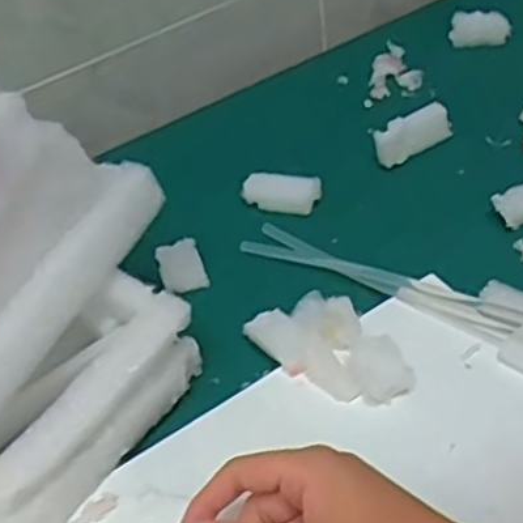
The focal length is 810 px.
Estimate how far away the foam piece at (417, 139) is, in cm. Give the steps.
Edge pixels: (375, 153), (447, 113)
Physical size ≈ 6.7 cm
Size in pixels = √((447 − 375)² + (153 − 113)²) = 82 px
Distance = focal length × physical size ÷ size in pixels = 810 × 6.7 ÷ 82 = 66.2 cm
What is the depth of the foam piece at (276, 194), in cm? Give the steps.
Edge pixels: (241, 190), (320, 197)
Physical size ≈ 6.1 cm
Size in pixels = √((320 − 241)² + (197 − 190)²) = 79 px
Distance = focal length × physical size ÷ size in pixels = 810 × 6.1 ÷ 79 = 62.5 cm
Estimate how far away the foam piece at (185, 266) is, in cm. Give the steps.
Edge pixels: (175, 241), (193, 291)
Physical size ≈ 3.7 cm
Size in pixels = √((193 − 175)² + (291 − 241)²) = 53 px
Distance = focal length × physical size ÷ size in pixels = 810 × 3.7 ÷ 53 = 56.5 cm
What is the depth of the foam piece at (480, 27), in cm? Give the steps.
Edge pixels: (448, 32), (511, 28)
Physical size ≈ 5.8 cm
Size in pixels = √((511 − 448)² + (32 − 28)²) = 63 px
Distance = focal length × physical size ÷ size in pixels = 810 × 5.8 ÷ 63 = 74.6 cm
